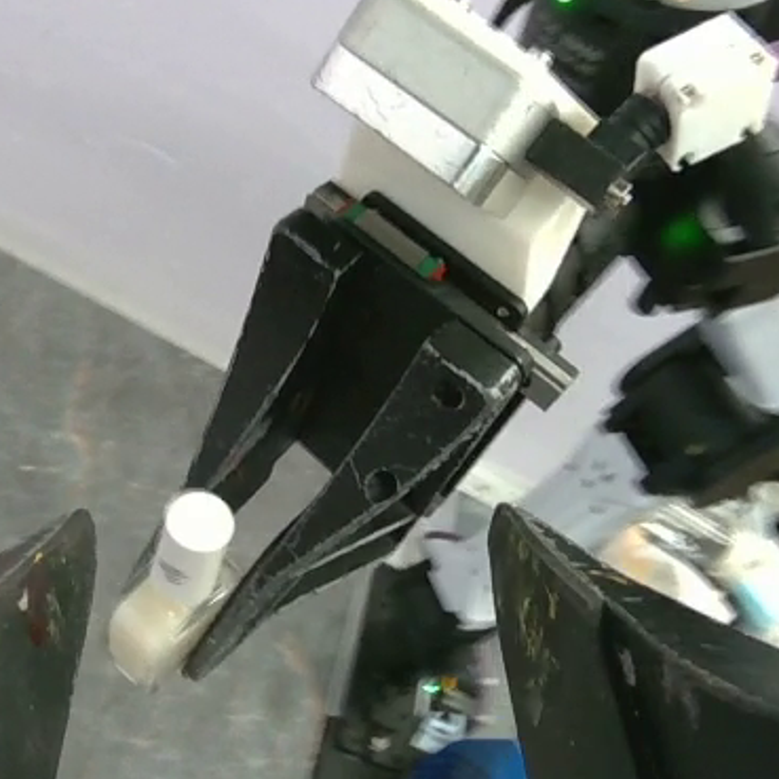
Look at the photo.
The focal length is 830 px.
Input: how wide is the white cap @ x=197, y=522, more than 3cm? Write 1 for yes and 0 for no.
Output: 0
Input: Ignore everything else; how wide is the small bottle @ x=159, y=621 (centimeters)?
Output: 2
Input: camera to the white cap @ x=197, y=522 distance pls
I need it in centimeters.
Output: 19
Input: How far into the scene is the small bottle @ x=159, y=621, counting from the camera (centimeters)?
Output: 21
